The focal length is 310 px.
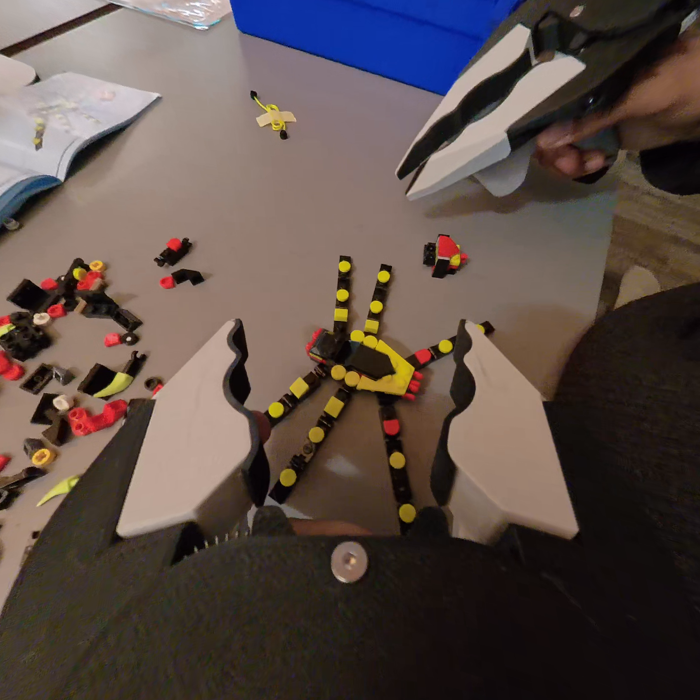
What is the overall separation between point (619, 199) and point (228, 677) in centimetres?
189.0

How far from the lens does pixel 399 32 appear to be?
0.968 ft

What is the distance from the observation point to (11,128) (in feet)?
0.820

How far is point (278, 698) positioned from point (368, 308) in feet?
0.603

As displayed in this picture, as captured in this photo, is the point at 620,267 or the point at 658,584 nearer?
the point at 658,584

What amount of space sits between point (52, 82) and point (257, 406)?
1.240 ft

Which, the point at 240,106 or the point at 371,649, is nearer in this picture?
the point at 371,649

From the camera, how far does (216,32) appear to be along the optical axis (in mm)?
359

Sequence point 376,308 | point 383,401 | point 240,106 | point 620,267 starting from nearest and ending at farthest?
point 383,401, point 376,308, point 240,106, point 620,267

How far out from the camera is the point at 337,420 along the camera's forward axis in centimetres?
17.3

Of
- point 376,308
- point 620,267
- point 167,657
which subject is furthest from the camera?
point 620,267

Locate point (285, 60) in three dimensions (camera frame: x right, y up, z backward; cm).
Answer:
(-7.0, 31.4, -34.0)

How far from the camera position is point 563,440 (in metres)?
0.075

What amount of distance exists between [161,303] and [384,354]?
14.6 centimetres

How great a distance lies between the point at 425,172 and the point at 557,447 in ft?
0.599

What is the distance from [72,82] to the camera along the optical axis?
297 mm

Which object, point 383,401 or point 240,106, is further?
point 240,106

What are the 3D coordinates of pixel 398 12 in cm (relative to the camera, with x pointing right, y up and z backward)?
(4.4, 30.6, -28.2)

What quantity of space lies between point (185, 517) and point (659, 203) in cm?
200.1

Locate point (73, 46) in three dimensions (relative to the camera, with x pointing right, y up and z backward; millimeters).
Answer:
(-289, 316, -330)

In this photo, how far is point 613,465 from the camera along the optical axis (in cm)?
15.9

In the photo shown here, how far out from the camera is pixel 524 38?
0.576 feet

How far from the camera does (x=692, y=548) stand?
12.5 cm
